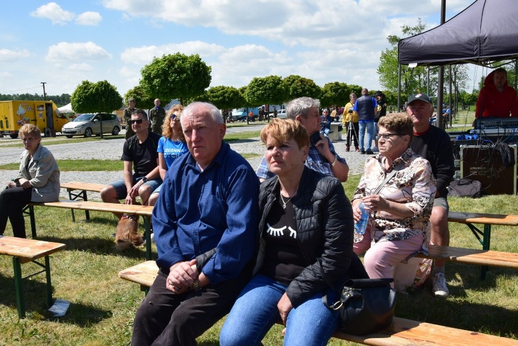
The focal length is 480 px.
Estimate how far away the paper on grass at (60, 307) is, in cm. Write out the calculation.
Opposite edges: (66, 300), (53, 316)
True size ≈ 17.2 cm
Size in the image = √((66 - 53)² + (316 - 300)²) = 21 px
Distance = focal length × true size / size in the image = 480 × 17.2 / 21 = 393.1 cm
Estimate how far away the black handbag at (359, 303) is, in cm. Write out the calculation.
Opposite edges: (323, 302), (395, 302)
True size ≈ 37.0 cm
Size in the image = 395 - 323 = 72 px
Distance = focal length × true size / size in the image = 480 × 37.0 / 72 = 246.7 cm
